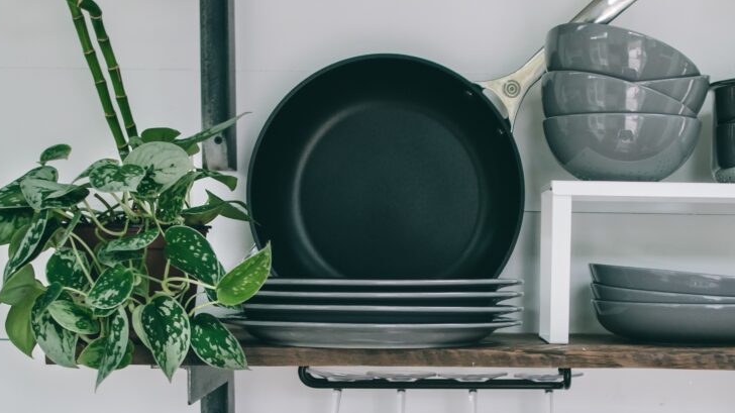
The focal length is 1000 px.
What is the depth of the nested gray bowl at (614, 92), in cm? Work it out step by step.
Endpoints: (540, 92), (707, 93)
True size ≈ 17.3 cm
Size in pixels = sqrt((707 - 540)^2 + (93 - 92)^2) = 167 px
Depth = focal length * true size / size in pixels = 1000 * 17.3 / 167 = 103.6 cm
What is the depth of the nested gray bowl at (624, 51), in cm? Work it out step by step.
Endpoints: (545, 49), (697, 67)
True size ≈ 15.9 cm
Size in pixels = sqrt((697 - 545)^2 + (67 - 49)^2) = 153 px
Depth = focal length * true size / size in pixels = 1000 * 15.9 / 153 = 103.9 cm
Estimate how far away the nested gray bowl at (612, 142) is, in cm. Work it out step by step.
Endpoints: (546, 142), (697, 142)
True size ≈ 15.8 cm
Size in pixels = 697 - 546 = 151 px
Depth = focal length * true size / size in pixels = 1000 * 15.8 / 151 = 104.6 cm
